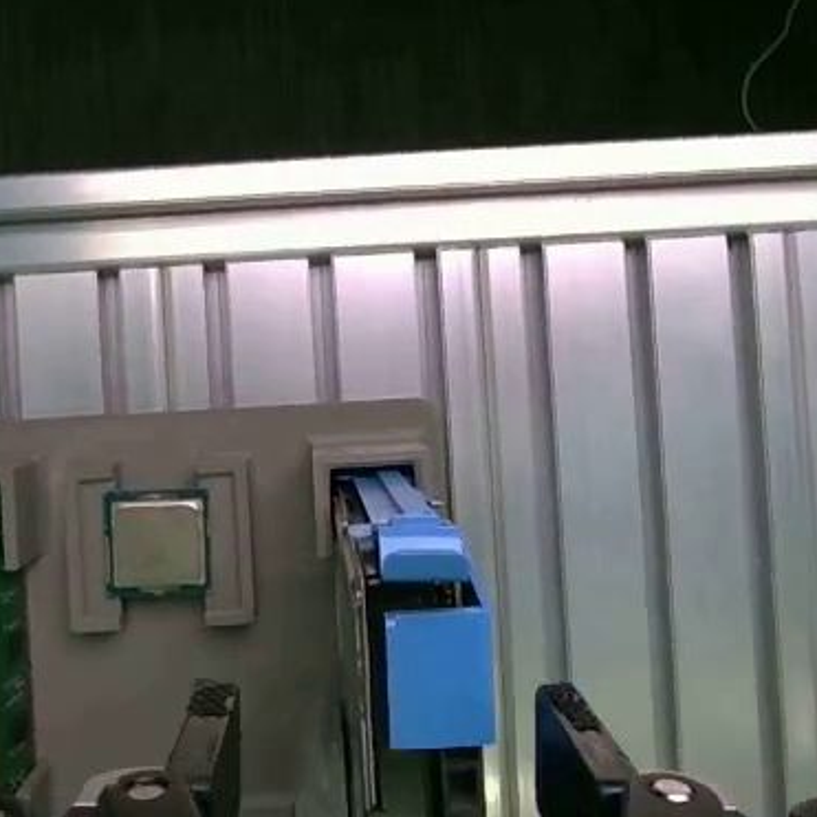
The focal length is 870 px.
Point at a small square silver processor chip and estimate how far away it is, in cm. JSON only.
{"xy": [157, 529], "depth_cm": 30.4}
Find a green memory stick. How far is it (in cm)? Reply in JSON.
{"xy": [9, 657], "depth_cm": 30.0}
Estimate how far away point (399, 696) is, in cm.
16.6
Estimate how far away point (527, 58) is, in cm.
112.8
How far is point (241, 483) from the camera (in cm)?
30.7
